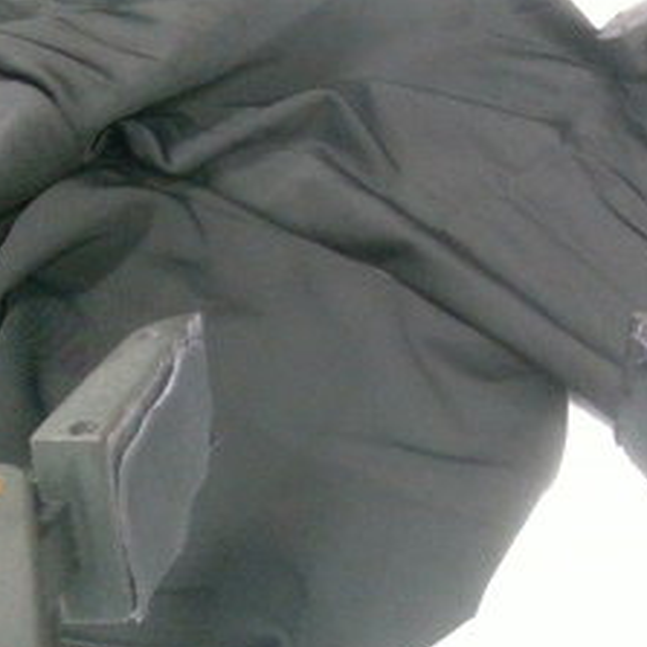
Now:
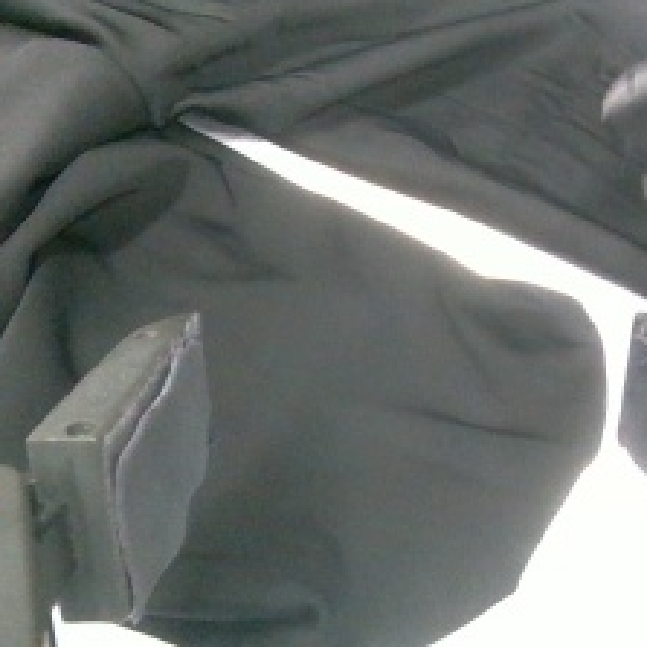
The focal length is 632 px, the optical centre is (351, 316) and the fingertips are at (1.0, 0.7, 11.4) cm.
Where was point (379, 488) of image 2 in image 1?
[348, 514]
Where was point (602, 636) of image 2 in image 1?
out of view
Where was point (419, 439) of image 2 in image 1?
[387, 465]
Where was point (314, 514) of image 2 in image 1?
[285, 542]
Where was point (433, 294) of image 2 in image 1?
[397, 326]
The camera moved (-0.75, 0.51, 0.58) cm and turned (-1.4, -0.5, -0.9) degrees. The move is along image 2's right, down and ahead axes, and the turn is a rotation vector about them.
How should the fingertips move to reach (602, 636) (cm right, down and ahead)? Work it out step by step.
In image 1: out of view, so can't triangulate
Depth ≈ 14.2 cm
Right of the camera = (x − centre x) × depth ÷ focal length = (602 − 351) × 14.2 ÷ 632 = 5.6 cm
Down from the camera = (y − centre y) × depth ÷ focal length = (636 − 316) × 14.2 ÷ 632 = 7.2 cm
Offset = (right, down, depth) − fingertips = (5.6, 7.2, 14.2) − (1.0, 0.7, 11.4) = (4.6, 6.5, 2.8) cm
If I closed now, would that point be between the fingertips? no
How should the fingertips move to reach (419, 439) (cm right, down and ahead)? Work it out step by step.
In image 1: (387, 465)
Lens distortion: small
Without the rotation = (387, 465) rotated by (1.4, 0.5, 0.9) degrees = (390, 449)
Parallax in x = 390 − 419 = -29 px
Pixels from centre = 390 − 351 = 39 px
Depth = (focal length × move right − pixels from centre × move ahead) ÷ parallax = (632 × (-0.75) − 39 × 0.58) ÷ (-29) = (-474 − 22.62) ÷ (-29) = -496.62 ÷ (-29) = 17.1 cm
Right of the camera = (x − centre x) × depth ÷ focal length = (419 − 351) × 17.1 ÷ 632 = 1.8 cm
Down from the camera = (y − centre y) × depth ÷ focal length = (439 − 316) × 17.1 ÷ 632 = 3.3 cm
Offset = (right, down, depth) − fingertips = (1.8, 3.3, 17.1) − (1.0, 0.7, 11.4) = (0.8, 2.6, 5.7) cm
If I closed now, would that point be between the fingertips? no
